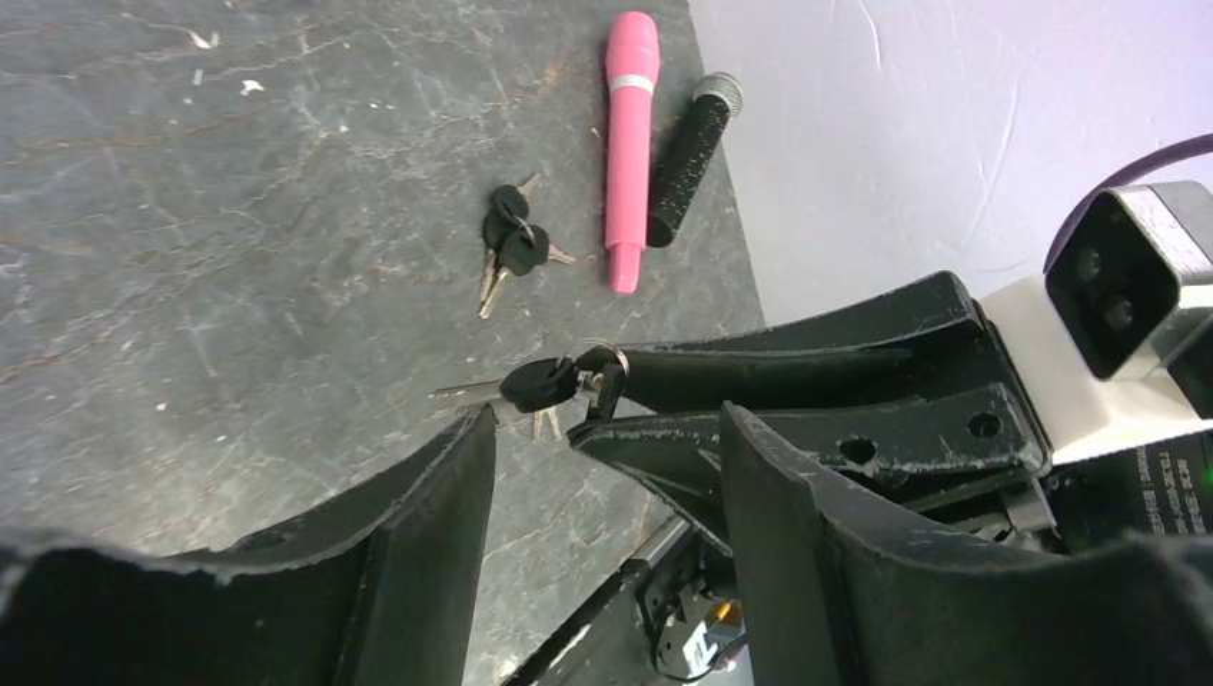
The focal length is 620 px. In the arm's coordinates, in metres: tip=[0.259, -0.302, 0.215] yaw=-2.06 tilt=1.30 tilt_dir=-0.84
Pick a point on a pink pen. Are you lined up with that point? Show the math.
Pink pen: pixel (634, 60)
Going straight down, the gripper lands at: (252, 459)
Gap right in the image ≈ 0.225 m
Gap up in the image ≈ 0.327 m
Image right, in the arm's axes = (cos(yaw), sin(yaw)) = (cos(-2.06), sin(-2.06)) = (-0.470, -0.883)
Image up, in the arm's axes = (-sin(yaw), cos(yaw)) = (0.883, -0.470)
Move = gap right · image right + gap up · image up = 0.225 · (-0.470, -0.883) + 0.327 · (0.883, -0.470) = (0.183, -0.352) m
New position = tip + move = (0.259, -0.302) + (0.183, -0.352) = (0.442, -0.654) m
Length of the move = √(0.183² + (-0.352)²) = 0.397 m
Lined up (within 0.02 m)? 0.397 ≥ 0.02, so no
